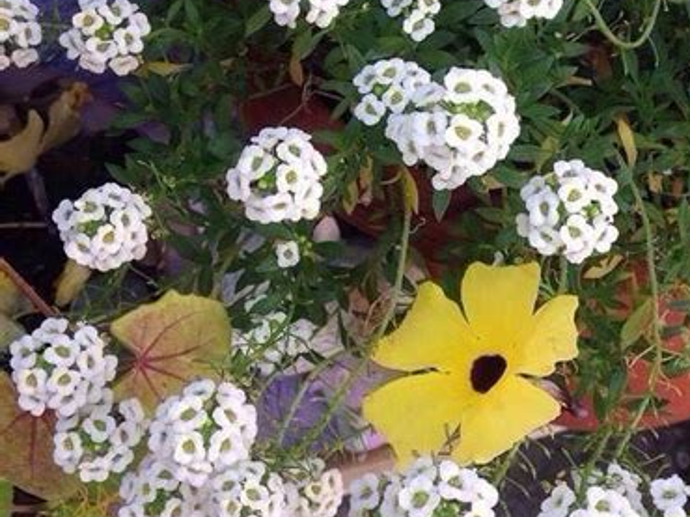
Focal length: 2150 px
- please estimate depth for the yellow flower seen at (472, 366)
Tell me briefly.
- 46.9cm or so.
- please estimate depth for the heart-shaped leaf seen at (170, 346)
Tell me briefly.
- 47.6cm or so.
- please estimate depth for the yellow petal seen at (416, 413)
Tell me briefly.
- 46.7cm or so.
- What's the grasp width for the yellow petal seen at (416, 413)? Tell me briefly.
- Something like 1.7cm.
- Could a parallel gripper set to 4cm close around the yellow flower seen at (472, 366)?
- No.
